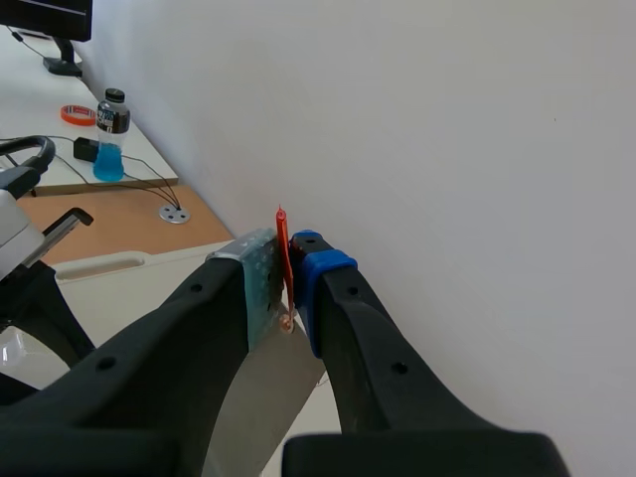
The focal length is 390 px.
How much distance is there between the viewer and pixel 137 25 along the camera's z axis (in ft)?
3.716

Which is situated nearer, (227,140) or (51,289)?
(51,289)

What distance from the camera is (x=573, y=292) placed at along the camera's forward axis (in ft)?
1.595

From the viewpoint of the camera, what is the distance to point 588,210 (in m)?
0.462

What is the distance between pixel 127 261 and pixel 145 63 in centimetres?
86.7

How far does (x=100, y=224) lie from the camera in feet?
2.799

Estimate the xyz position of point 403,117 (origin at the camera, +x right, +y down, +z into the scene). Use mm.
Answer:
(125, -185, 606)

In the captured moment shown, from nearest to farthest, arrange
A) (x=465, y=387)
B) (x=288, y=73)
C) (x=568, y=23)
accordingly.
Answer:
(x=568, y=23)
(x=465, y=387)
(x=288, y=73)

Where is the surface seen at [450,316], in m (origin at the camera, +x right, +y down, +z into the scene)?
(0.198, 0.126, 0.607)

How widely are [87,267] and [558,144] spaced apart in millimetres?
606

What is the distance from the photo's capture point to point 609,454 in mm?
487

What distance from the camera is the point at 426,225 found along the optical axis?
0.611m

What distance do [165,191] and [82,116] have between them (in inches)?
14.93

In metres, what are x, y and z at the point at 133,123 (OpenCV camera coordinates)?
(-0.609, -0.360, 1.235)

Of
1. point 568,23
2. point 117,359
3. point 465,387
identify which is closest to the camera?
point 117,359

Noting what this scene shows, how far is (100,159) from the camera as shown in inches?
37.37

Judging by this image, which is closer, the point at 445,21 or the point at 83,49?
the point at 445,21

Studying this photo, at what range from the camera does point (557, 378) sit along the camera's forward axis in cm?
51.5

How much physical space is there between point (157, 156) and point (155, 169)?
3.09 inches

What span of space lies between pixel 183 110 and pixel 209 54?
18.7 cm

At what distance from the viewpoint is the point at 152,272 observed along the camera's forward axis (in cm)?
51.2

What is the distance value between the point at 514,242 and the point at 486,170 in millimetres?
106

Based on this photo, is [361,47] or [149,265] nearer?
[149,265]
